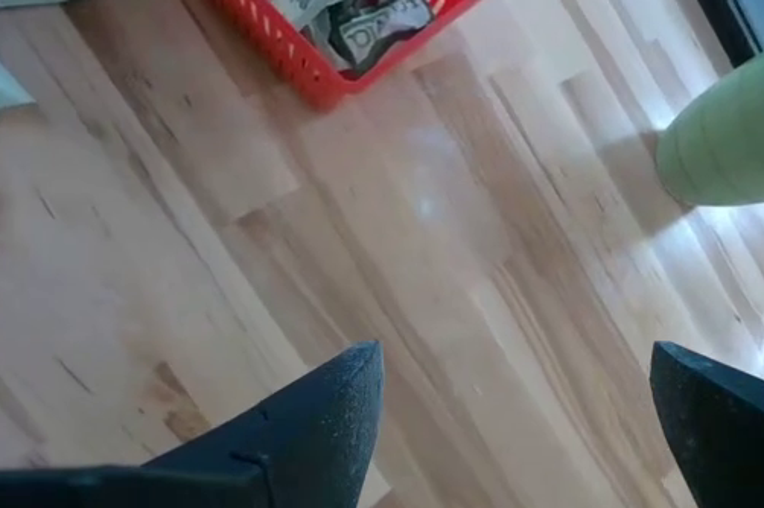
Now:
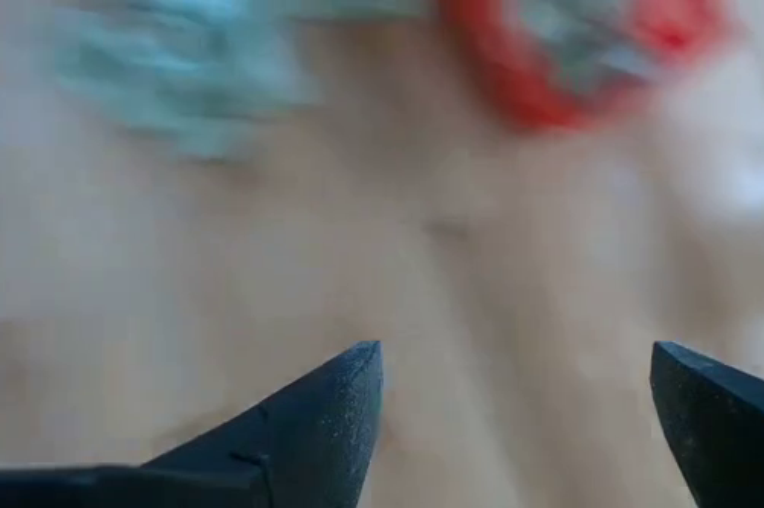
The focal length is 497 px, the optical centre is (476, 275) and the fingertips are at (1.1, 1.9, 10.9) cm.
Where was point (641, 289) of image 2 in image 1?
[474, 246]
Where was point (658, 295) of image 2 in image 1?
[493, 248]
